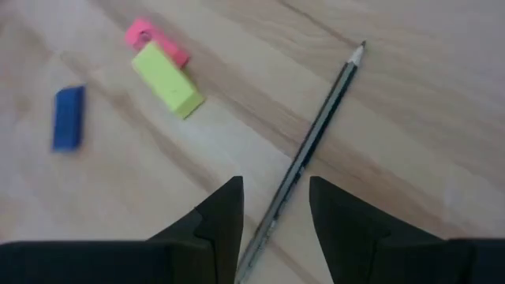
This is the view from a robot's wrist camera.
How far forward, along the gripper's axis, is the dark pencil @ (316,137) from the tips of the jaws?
1.3 in.

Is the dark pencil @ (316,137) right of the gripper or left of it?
Right.

